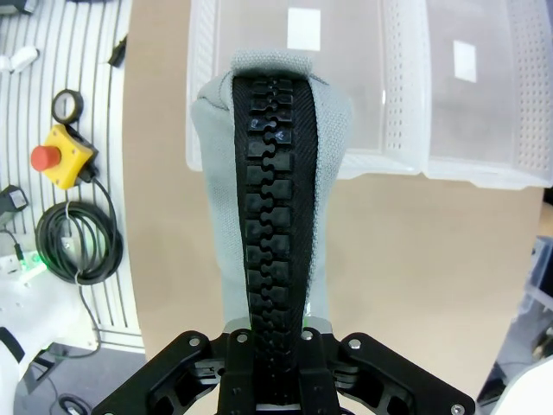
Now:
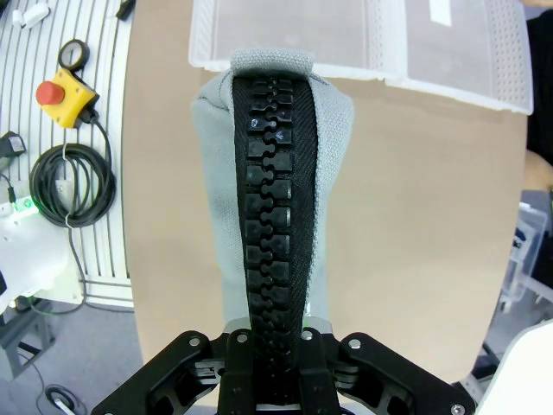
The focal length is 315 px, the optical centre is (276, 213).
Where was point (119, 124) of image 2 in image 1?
[121, 181]
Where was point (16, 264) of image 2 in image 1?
[32, 328]
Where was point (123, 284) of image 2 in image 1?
[136, 333]
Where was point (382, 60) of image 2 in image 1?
[401, 141]
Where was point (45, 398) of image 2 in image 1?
[58, 406]
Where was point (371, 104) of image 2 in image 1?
[386, 181]
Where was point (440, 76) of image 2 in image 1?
[461, 143]
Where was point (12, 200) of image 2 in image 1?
[19, 257]
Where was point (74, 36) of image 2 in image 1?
[66, 85]
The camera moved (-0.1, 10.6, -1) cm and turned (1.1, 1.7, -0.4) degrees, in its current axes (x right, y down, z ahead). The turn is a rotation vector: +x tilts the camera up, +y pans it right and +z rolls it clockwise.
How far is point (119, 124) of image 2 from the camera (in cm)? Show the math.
Same point in image 1: (121, 181)
Lens distortion: too large to triangulate
Depth ~ 45.9 cm
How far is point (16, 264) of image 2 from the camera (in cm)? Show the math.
Same point in image 1: (32, 328)
Lens distortion: too large to triangulate
Depth ~ 35.3 cm
